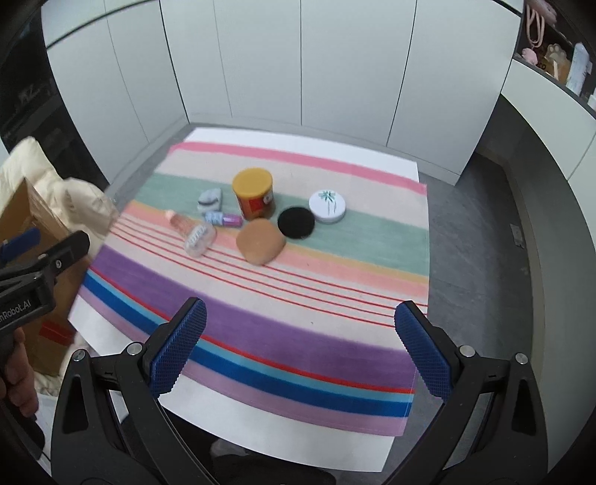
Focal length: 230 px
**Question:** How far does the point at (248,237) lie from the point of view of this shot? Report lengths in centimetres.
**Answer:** 31.3 centimetres.

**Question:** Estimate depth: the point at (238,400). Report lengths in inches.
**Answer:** 8.2 inches.

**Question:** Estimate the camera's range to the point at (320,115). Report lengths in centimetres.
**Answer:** 107.0 centimetres.

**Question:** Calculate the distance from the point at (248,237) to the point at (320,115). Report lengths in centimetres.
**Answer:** 99.4 centimetres.

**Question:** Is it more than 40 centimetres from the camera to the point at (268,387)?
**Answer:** Nope.

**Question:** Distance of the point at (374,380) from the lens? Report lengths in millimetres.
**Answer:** 220 millimetres.

